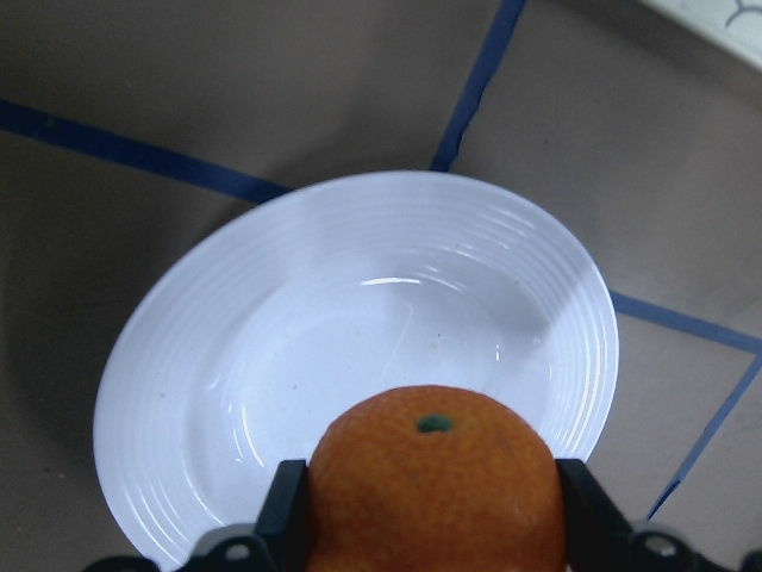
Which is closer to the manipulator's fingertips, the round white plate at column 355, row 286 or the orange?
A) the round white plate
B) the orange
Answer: B
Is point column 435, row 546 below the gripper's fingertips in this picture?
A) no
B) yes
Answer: B
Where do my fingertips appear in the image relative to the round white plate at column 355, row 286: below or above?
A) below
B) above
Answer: A
